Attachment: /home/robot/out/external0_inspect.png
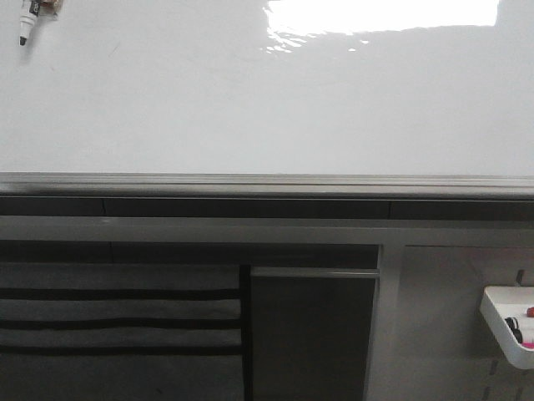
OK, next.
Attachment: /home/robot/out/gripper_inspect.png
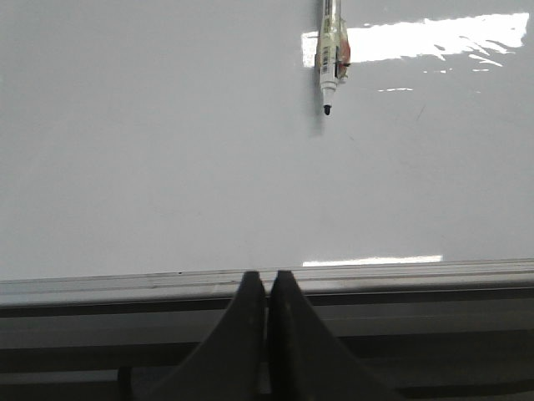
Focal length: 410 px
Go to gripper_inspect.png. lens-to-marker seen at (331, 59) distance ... 33.7 centimeters
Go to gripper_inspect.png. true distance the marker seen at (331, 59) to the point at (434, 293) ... 20.0 centimeters
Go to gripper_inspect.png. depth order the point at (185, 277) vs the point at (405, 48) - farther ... the point at (405, 48)
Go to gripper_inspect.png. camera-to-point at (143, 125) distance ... 34.9 centimeters
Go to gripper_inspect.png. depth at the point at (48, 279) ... 31.7 centimeters
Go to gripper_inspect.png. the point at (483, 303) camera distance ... 32.3 centimeters
